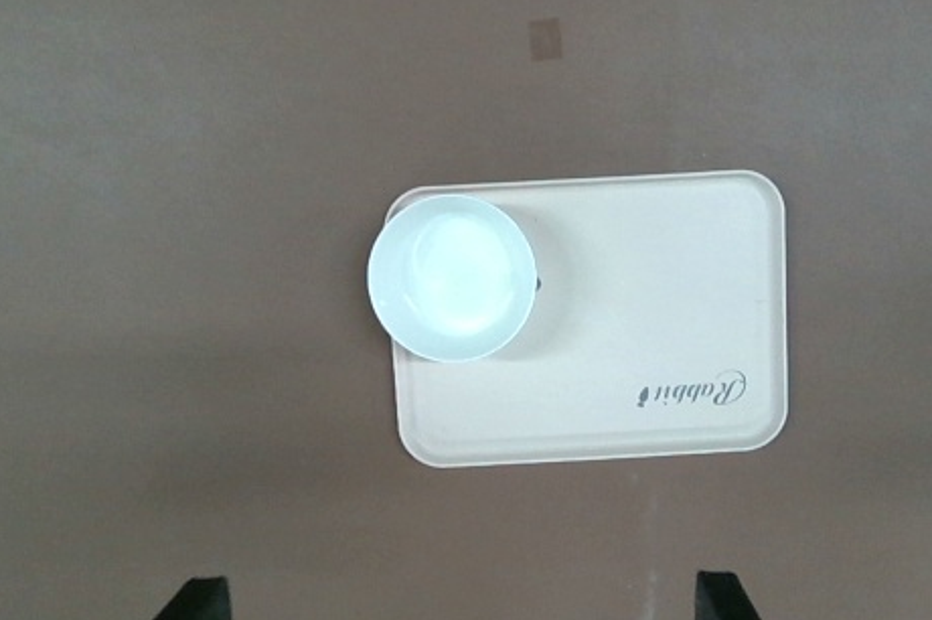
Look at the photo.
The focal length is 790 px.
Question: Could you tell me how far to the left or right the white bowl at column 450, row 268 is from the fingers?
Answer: 40 millimetres to the left

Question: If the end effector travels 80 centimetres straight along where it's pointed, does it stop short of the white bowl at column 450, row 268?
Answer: no

